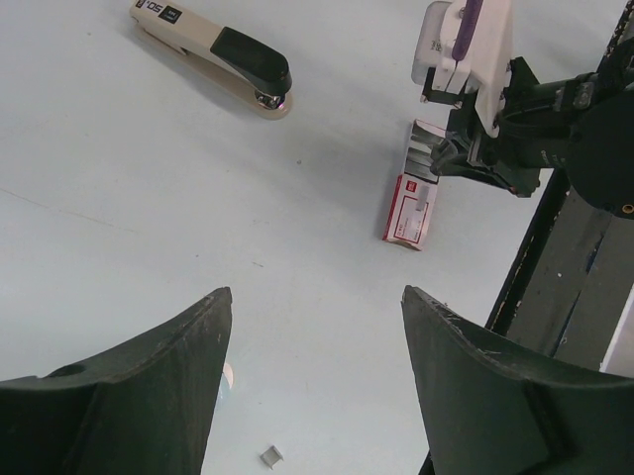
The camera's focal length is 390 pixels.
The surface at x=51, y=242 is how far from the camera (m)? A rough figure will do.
Approximately 0.33 m.
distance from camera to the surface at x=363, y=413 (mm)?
Approximately 373 mm.
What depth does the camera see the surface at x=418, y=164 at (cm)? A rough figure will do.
Approximately 38 cm.
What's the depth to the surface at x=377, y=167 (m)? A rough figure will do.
Approximately 0.39 m.
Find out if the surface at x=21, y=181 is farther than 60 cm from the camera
No.
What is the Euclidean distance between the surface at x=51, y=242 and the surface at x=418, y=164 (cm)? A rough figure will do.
Approximately 34 cm.
